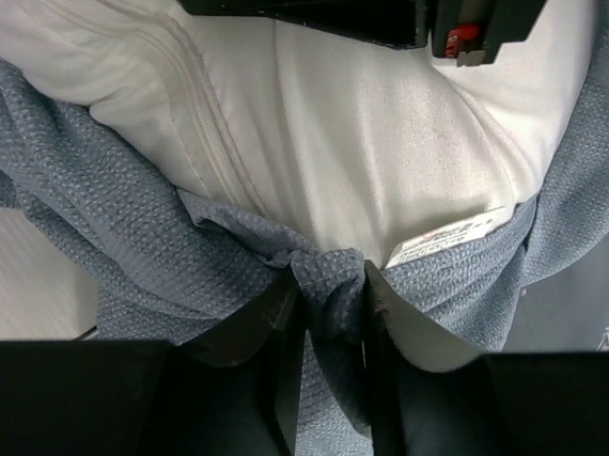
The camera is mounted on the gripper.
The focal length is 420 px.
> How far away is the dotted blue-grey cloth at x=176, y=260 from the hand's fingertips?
5.3 cm
